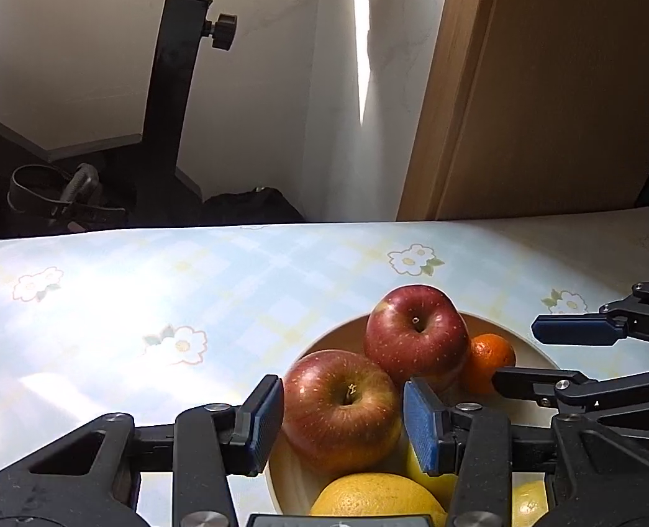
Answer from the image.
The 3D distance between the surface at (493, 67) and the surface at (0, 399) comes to 0.45 meters.
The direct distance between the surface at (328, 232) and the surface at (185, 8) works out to 0.39 meters.
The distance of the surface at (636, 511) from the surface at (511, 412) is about 0.24 meters.
